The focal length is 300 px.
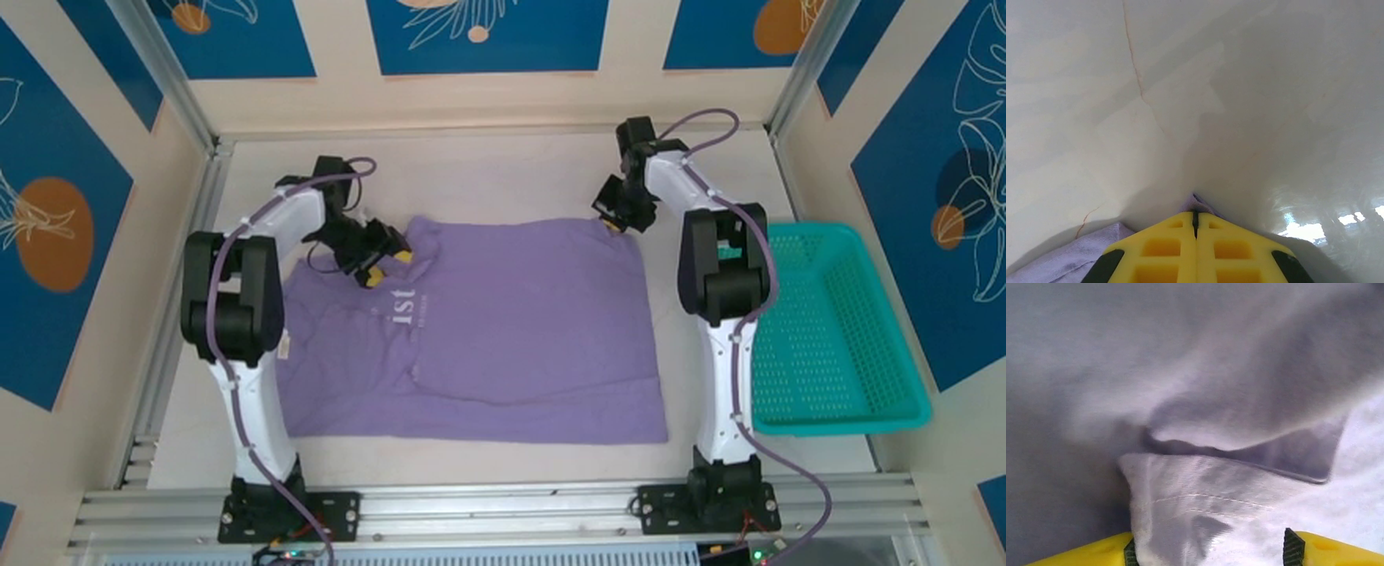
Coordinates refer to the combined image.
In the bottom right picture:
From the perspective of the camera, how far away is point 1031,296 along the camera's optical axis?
0.065 meters

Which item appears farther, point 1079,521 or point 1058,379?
point 1079,521

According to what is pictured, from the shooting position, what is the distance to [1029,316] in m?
0.066

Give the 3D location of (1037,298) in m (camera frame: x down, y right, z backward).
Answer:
(-0.027, -0.033, -0.065)

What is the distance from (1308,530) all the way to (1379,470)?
69 mm

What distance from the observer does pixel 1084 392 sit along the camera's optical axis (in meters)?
0.081

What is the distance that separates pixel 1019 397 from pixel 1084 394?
0.049 ft

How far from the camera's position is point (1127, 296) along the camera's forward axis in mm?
73

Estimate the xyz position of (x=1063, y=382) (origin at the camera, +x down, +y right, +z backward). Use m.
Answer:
(-0.011, -0.033, -0.077)

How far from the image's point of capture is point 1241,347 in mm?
96

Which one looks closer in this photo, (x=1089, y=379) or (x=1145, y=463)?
(x=1089, y=379)

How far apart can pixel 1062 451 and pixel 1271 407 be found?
70 mm

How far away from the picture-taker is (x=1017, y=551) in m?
0.099

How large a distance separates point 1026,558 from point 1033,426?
53mm

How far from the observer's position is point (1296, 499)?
0.170 meters

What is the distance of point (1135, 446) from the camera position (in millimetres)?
98
